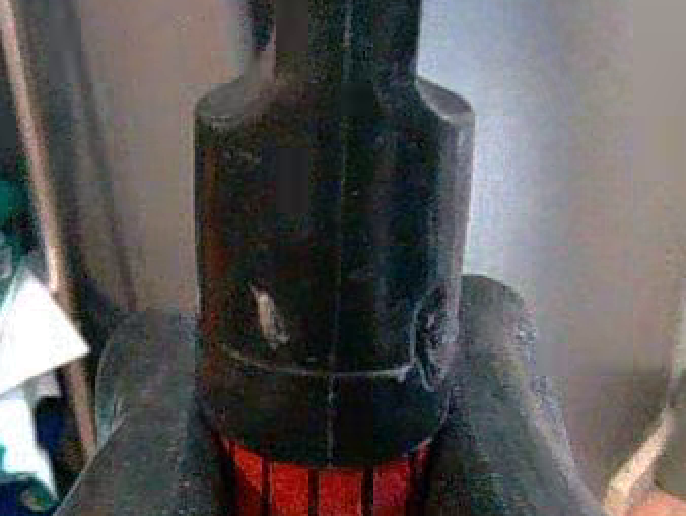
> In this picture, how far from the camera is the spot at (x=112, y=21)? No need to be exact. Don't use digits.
Twenty-four inches.
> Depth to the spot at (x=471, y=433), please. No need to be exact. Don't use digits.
Three inches.
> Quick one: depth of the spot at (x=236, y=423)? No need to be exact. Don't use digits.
Three inches.
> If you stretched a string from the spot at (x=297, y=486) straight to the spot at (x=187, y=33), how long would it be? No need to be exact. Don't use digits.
Twenty inches.
